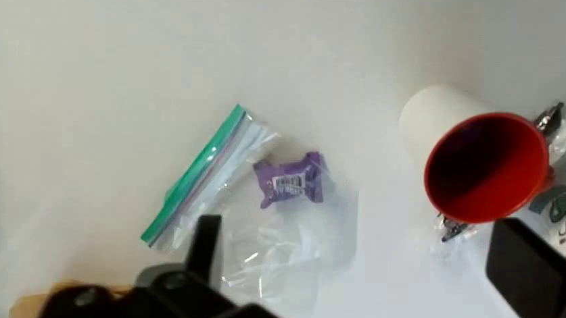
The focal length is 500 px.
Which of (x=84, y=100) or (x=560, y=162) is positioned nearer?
(x=84, y=100)

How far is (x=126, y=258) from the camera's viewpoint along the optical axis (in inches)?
19.99

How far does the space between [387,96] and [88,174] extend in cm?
28.8

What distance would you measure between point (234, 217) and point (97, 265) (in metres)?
0.16

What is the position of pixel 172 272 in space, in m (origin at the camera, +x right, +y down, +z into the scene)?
(-0.026, 0.027, 0.115)

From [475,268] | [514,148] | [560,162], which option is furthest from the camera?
[475,268]

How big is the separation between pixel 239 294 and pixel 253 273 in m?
0.03

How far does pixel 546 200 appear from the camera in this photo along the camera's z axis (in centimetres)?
46.6

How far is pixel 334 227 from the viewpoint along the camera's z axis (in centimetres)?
49.8

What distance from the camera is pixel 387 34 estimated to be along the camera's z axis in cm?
42.5

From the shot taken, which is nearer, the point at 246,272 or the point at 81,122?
the point at 81,122

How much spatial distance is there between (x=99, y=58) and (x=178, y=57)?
6.8 cm

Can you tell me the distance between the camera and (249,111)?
1.466ft

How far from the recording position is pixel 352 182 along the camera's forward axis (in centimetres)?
48.0

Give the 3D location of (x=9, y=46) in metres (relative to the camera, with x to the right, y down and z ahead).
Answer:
(-0.233, -0.096, 0.418)

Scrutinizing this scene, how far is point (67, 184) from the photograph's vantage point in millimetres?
471

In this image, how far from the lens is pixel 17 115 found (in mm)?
442

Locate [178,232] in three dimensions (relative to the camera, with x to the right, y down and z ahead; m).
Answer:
(-0.105, 0.074, 0.490)

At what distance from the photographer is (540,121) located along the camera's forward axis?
0.46 m

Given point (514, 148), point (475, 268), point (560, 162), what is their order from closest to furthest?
point (514, 148) < point (560, 162) < point (475, 268)

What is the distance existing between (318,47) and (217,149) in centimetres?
12.6

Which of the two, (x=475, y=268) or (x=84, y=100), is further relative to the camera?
(x=475, y=268)

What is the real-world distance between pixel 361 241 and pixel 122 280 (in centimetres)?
25.7
